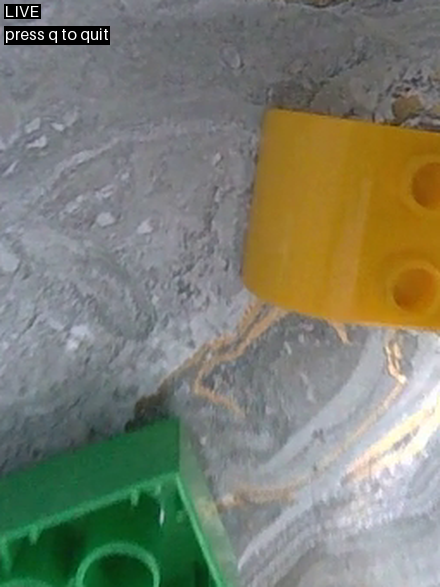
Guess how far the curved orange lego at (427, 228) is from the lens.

102 mm

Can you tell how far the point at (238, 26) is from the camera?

111 mm

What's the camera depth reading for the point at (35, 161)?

116 mm

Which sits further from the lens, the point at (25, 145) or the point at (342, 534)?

The point at (342, 534)

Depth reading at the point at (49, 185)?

117 mm

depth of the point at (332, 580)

141 mm

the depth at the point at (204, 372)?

128 mm

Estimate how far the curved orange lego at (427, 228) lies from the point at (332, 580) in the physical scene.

79 mm

